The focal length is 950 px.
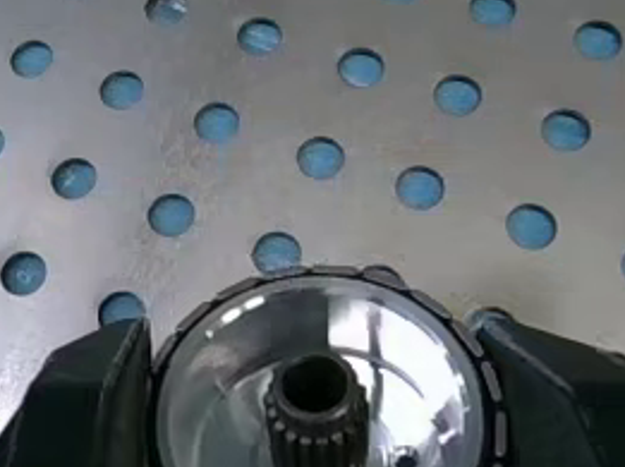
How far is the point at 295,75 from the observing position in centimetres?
14.3

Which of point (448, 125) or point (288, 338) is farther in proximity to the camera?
point (448, 125)

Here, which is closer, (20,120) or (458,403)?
(458,403)

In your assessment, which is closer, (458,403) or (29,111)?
(458,403)

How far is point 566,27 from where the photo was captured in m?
0.146

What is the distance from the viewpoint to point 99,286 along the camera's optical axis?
0.429 ft

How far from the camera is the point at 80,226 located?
0.134m

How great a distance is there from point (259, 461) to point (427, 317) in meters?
0.022

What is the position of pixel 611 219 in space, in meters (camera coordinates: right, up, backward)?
(0.040, 0.002, -0.135)

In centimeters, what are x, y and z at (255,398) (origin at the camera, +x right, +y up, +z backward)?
(-0.6, -1.6, -9.4)

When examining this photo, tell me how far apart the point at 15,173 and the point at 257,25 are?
4.3 cm

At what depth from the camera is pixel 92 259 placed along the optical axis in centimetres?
13.2

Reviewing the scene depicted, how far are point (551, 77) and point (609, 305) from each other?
35 millimetres

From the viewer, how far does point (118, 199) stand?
135mm

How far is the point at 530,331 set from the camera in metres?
0.098

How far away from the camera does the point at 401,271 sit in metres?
0.132

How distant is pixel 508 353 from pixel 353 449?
19mm

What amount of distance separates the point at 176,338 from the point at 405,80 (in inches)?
2.47

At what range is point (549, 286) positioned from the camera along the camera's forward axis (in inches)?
5.17

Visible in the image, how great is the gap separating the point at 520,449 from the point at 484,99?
0.065 metres

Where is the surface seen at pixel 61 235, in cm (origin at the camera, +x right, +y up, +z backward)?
(-3.6, 0.0, -13.3)
